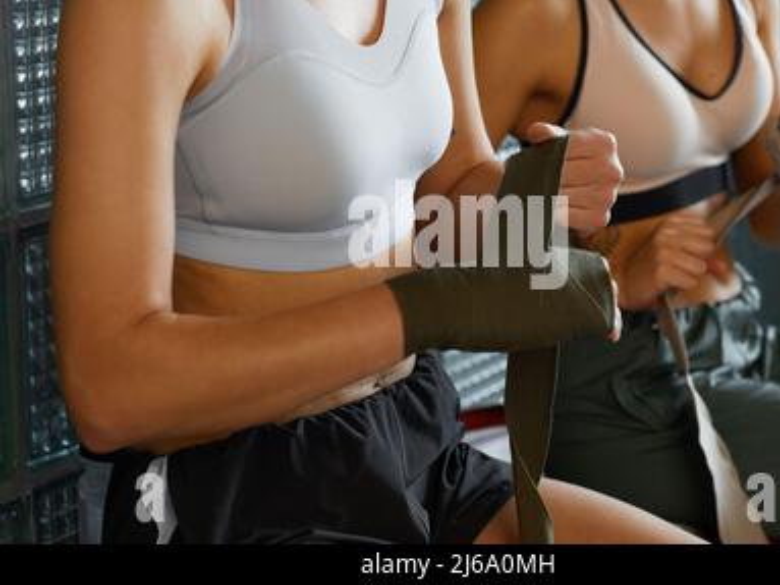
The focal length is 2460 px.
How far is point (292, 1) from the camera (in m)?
2.019
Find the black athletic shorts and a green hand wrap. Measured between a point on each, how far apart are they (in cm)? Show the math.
Black athletic shorts: at (328, 477), depth ≈ 203.3 cm
Green hand wrap: at (516, 327), depth ≈ 193.9 cm
Gap across the image ≈ 19.9 cm
Depth gap = 203.3 - 193.9 = 9.4 cm
Total distance = √(gap across the image² + depth gap²) = √(19.9² + 9.4²) = 22.0 cm
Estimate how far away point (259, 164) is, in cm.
199.9
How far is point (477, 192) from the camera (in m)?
2.286
